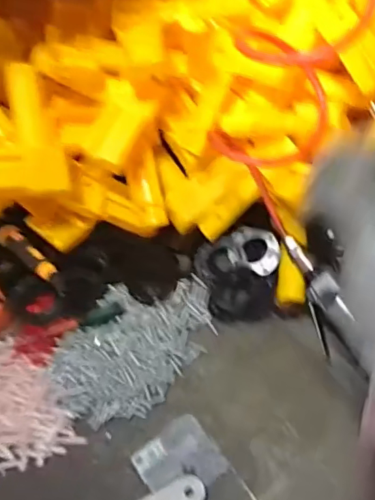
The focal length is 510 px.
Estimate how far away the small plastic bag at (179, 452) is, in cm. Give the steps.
Edge pixels: (147, 487), (210, 437)
Actual size ≈ 7.7 cm
Size in pixels = √((210 - 147)² + (487 - 437)²) = 80 px
Distance = focal length × actual size / size in pixels = 510 × 7.7 / 80 = 49.1 cm
